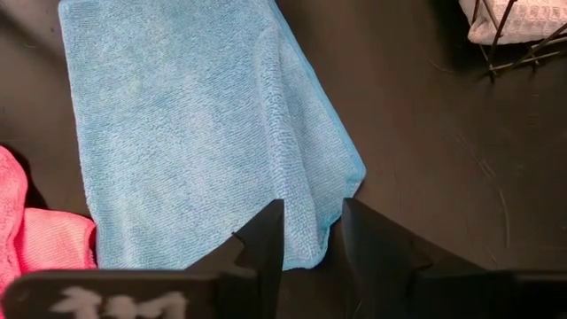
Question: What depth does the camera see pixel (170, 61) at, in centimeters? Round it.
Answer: 24 centimeters

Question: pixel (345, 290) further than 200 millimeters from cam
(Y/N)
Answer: N

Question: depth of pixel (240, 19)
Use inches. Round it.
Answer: 9 inches

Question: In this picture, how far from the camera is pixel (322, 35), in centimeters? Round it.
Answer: 22 centimeters

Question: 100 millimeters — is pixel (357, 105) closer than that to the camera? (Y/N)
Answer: N

